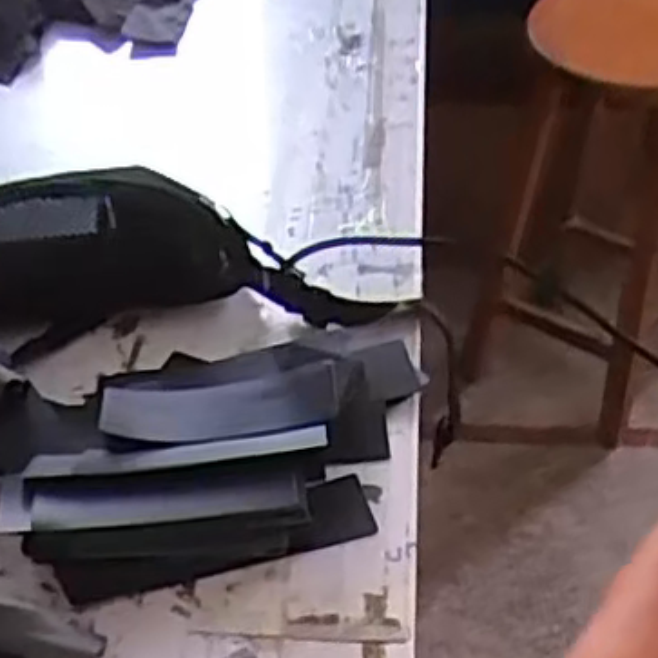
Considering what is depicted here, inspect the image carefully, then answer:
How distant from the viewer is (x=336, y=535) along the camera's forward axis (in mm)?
649

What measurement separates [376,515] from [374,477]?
0.097 ft

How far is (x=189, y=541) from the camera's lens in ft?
2.008

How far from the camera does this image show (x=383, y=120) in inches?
40.39

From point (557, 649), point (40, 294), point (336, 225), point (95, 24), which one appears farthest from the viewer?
point (557, 649)

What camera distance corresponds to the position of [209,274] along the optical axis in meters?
0.791

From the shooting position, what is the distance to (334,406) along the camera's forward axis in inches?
26.60

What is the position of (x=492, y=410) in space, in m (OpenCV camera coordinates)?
(0.277, 0.139, 1.836)

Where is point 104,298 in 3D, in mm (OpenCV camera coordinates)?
(-164, -22, 793)

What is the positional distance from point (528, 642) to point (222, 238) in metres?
0.904

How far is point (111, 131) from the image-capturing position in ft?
4.024

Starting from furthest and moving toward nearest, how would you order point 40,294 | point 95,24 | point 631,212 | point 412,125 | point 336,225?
point 631,212
point 95,24
point 412,125
point 336,225
point 40,294

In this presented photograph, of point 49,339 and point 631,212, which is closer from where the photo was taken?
point 49,339

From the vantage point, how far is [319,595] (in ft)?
2.056

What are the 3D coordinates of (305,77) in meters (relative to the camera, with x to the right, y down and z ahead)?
(-0.022, -0.238, 1.050)

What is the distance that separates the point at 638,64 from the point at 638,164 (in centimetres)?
38.3

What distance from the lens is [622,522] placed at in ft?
5.085

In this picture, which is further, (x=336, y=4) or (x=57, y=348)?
(x=336, y=4)

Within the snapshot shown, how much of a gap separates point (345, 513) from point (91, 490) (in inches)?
6.15

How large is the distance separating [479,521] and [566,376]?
1.221 feet

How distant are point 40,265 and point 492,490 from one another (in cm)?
103.3

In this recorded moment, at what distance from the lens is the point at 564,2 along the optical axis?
4.684ft

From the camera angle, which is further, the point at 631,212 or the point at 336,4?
the point at 631,212
